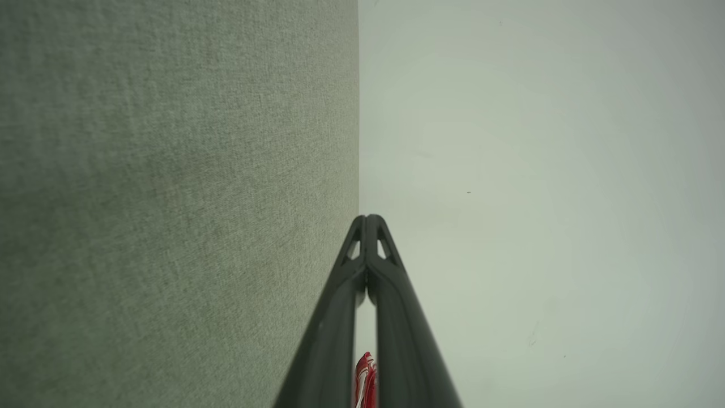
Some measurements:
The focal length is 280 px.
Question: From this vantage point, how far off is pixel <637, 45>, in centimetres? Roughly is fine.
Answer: About 35 centimetres from the camera.

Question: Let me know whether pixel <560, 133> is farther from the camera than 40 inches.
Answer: no

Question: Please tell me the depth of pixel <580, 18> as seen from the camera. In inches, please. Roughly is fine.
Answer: 15 inches.

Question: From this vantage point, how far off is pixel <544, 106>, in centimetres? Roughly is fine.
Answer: About 40 centimetres from the camera.

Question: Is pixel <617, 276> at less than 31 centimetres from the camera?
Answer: no

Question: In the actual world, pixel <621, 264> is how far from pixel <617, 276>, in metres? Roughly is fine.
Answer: ~0.02 metres

